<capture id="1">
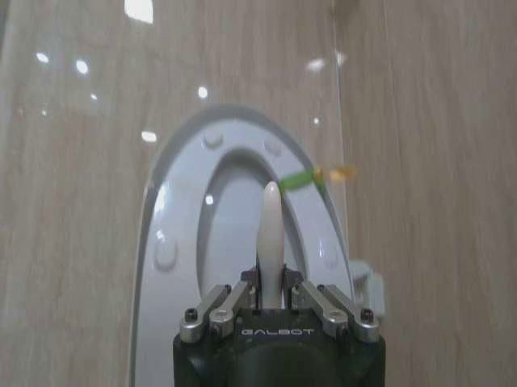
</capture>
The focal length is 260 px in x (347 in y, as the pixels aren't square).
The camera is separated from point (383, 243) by 80.2 centimetres.
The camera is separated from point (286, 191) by 55.0 centimetres.
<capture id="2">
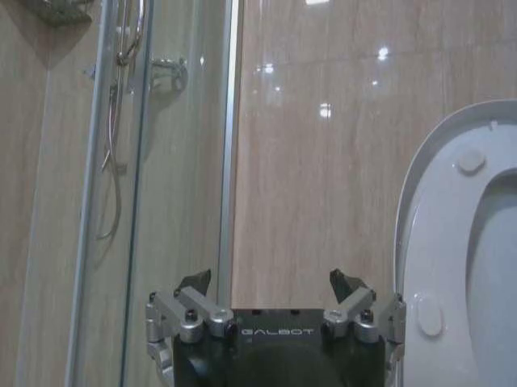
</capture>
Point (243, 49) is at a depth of 88.1 centimetres.
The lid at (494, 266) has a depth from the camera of 40.9 centimetres.
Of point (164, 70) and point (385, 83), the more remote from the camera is point (385, 83).
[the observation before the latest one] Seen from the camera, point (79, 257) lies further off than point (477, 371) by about 12.1 centimetres.
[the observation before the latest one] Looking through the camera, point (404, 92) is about 77.3 centimetres away.
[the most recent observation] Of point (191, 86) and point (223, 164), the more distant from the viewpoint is point (223, 164).
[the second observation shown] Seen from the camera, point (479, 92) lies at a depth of 67.1 centimetres.
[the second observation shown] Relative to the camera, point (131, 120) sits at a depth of 45.3 centimetres.
